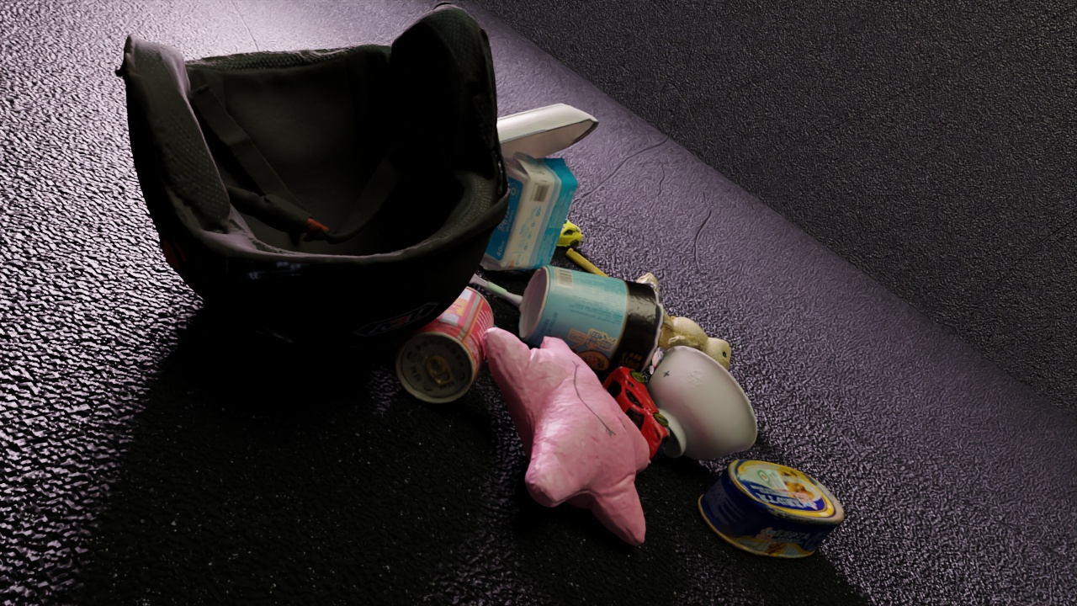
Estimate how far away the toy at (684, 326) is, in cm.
92.6
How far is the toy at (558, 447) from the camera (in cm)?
60.4
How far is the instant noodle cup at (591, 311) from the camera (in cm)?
77.5
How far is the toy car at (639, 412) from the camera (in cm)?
69.9
